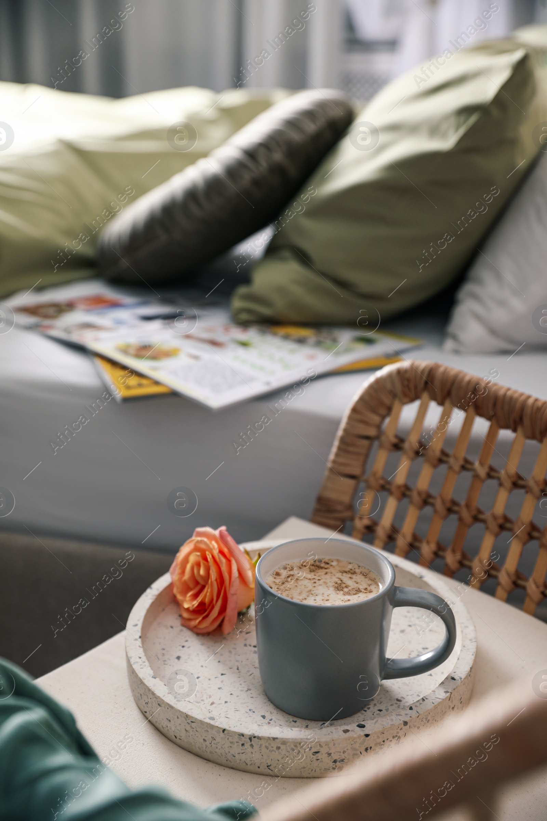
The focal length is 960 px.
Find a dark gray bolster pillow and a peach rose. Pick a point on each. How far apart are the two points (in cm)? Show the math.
Dark gray bolster pillow: pixel (223, 192), depth ≈ 132.1 cm
Peach rose: pixel (212, 581), depth ≈ 66.0 cm
Offset in the image plane ≈ 42.0 cm
Depth offset = 132.1 - 66.0 = 66.1 cm
Distance = sqrt(offset in the image plane^2 + depth offset^2) = sqrt(42.0^2 + 66.1^2) = 78.3 cm
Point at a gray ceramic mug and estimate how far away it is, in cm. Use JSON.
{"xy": [334, 635], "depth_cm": 57.3}
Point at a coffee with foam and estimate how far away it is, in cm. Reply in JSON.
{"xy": [324, 581], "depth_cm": 60.8}
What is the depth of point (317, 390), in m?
1.11
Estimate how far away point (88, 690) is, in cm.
63.6
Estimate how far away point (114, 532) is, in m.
1.14
